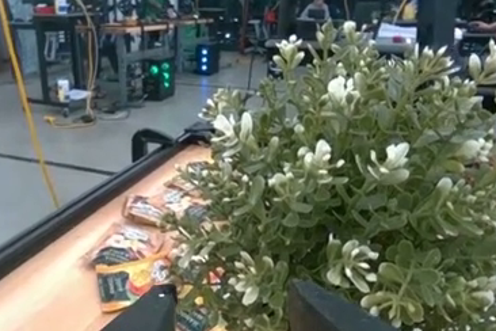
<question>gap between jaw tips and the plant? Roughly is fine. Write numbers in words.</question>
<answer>ninety-one millimetres</answer>
